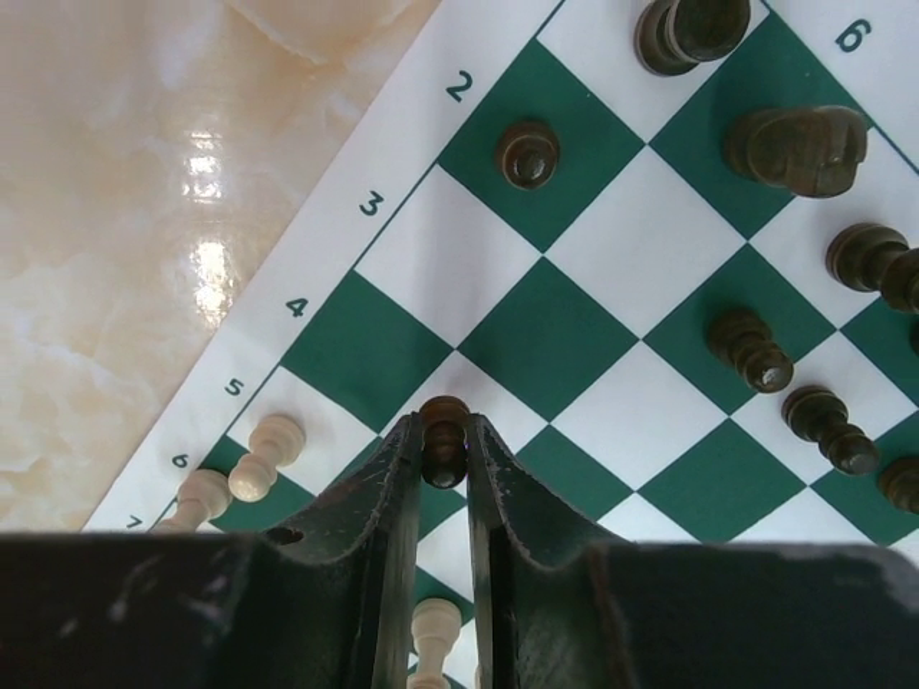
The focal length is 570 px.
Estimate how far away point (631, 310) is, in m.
0.15
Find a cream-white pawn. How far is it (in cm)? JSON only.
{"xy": [276, 441], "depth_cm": 17.0}
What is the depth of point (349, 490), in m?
0.09
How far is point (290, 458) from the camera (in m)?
0.17
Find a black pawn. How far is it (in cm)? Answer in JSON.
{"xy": [814, 412], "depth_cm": 15.2}
